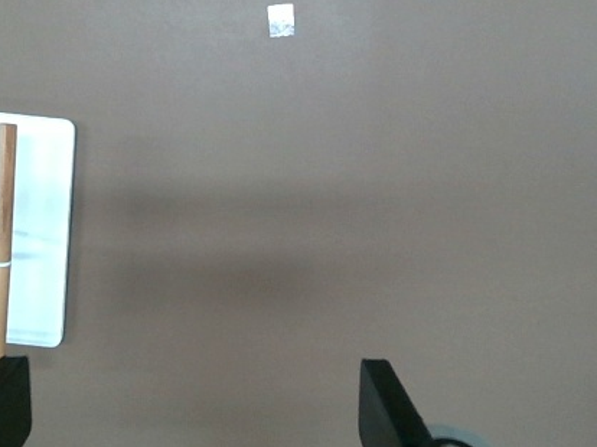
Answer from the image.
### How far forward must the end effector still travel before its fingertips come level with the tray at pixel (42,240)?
That'd be 40.3 cm.

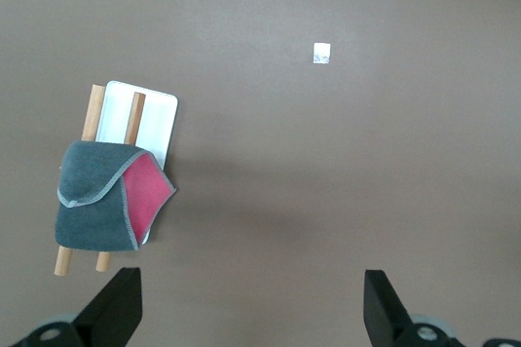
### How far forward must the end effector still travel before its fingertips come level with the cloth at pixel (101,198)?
That'd be 28.3 cm.

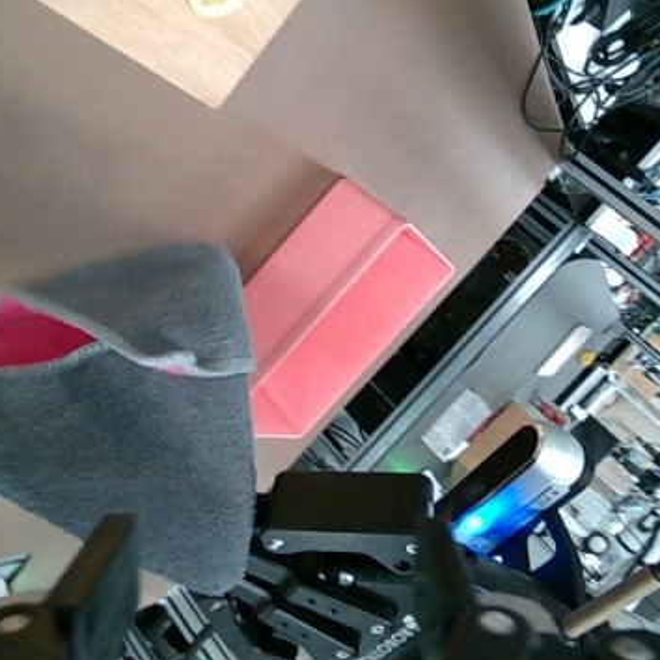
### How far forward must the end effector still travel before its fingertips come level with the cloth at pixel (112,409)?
That'd be 14.3 cm.

